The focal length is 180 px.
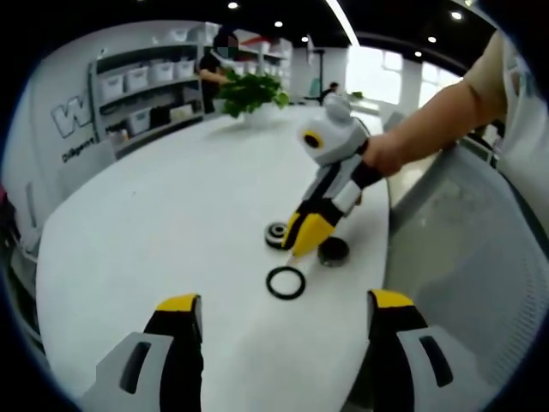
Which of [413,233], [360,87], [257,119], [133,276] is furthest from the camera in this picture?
[360,87]

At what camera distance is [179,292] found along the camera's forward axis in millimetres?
193

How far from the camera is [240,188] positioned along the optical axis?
0.38 m

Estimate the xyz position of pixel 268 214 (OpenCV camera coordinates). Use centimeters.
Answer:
(-2.0, 0.5, 31.2)

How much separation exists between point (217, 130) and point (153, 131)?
138.5 centimetres

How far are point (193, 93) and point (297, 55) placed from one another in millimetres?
3221

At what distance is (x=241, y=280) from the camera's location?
21.3cm

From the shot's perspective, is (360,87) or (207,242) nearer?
(207,242)

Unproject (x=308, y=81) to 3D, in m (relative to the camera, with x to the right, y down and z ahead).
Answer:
(0.714, -3.365, 3.833)

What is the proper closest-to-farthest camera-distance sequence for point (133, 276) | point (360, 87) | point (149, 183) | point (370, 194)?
point (133, 276)
point (370, 194)
point (149, 183)
point (360, 87)

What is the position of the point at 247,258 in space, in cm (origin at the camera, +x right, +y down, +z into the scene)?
(-4.5, 6.5, 24.0)

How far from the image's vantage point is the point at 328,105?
0.604 feet

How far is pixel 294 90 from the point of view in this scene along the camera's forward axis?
410.0 cm

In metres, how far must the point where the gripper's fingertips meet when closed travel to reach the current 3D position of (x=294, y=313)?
0.09

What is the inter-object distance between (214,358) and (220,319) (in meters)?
0.05

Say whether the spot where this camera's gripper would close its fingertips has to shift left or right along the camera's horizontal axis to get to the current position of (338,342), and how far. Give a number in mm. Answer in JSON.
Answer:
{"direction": "right", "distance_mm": 57}

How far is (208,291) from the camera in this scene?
0.651 ft

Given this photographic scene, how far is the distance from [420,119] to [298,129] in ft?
2.19

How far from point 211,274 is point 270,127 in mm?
777

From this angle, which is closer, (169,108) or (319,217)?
(319,217)

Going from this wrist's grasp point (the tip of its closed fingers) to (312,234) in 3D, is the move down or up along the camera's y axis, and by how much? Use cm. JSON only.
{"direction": "up", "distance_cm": 3.4}

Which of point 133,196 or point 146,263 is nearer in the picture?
point 146,263

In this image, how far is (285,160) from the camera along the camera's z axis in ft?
1.62

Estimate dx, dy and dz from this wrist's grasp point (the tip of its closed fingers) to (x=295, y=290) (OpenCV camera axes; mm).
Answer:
(14, 36, 87)

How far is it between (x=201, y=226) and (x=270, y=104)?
721mm

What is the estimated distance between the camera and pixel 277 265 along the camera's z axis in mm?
231

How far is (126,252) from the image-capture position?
233 millimetres
